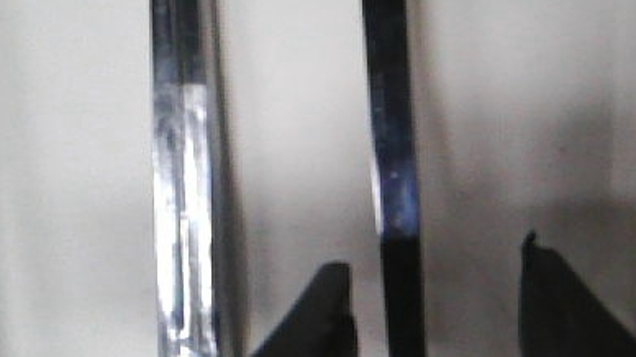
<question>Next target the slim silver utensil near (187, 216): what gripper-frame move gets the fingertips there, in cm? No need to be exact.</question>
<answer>Left: 4 centimetres; up: 0 centimetres; forward: 2 centimetres</answer>
